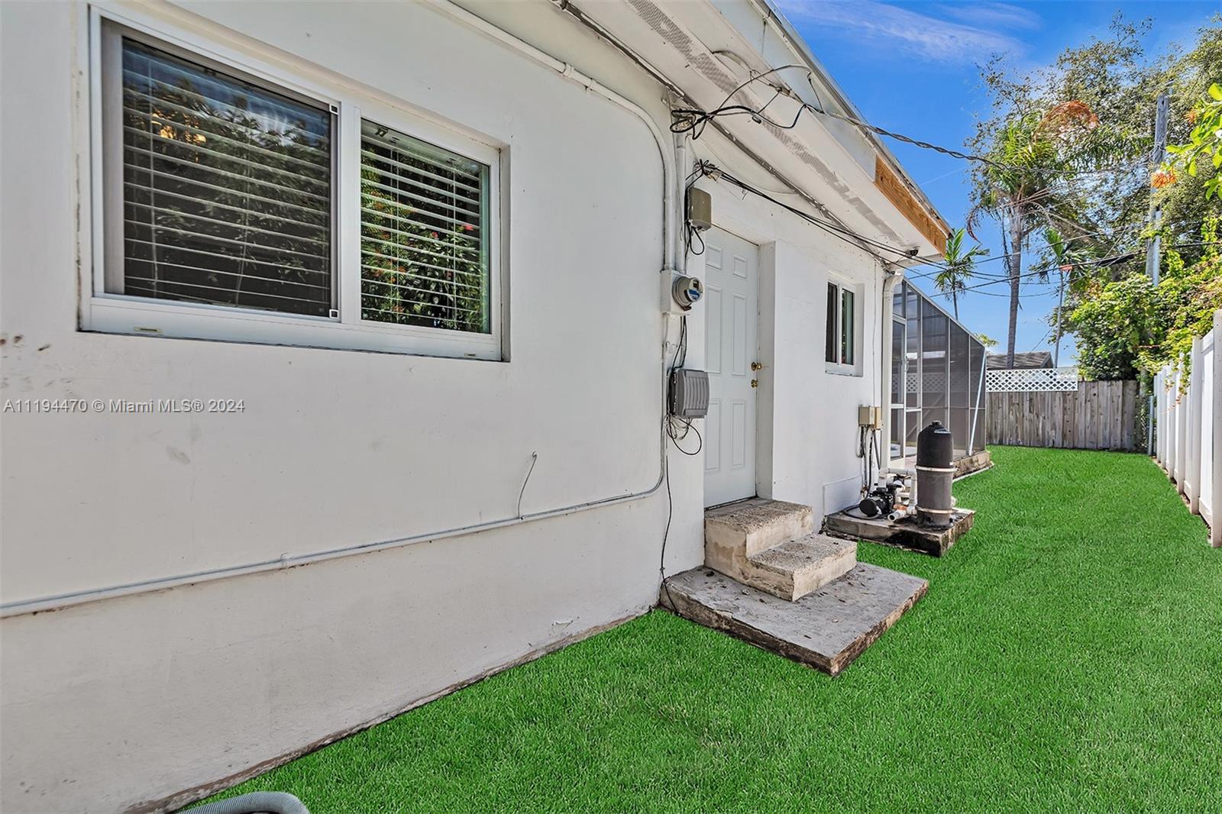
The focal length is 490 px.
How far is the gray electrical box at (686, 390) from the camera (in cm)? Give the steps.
Opposite edges: (689, 368), (689, 420)
Real span: about 34.1 cm
Apparent span = 420 - 368 = 52 px
Depth = focal length * real span / apparent span = 490 * 34.1 / 52 = 321.3 cm
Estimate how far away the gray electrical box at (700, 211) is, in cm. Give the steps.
Opposite edges: (697, 187), (699, 231)
Real span: about 30.8 cm
Apparent span = sqrt((699 - 697)^2 + (231 - 187)^2) = 44 px
Depth = focal length * real span / apparent span = 490 * 30.8 / 44 = 343.0 cm
